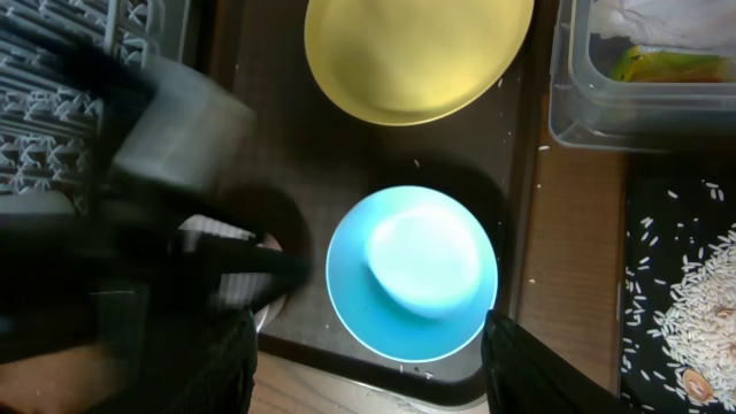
[INFO] tool tip to the blue bowl at <412, 338> along axis: 143 mm
[INFO] tool tip to the round pale-yellow plate at <407, 56> along axis: 263 mm
[INFO] gripper lateral delta to the round pale-yellow plate at <407, 56>: right by 34 mm
[INFO] the blue bowl at <412, 338> left or right of hand: right
[INFO] Own-frame vertical gripper shift toward the round pale-yellow plate at <407, 56>: up
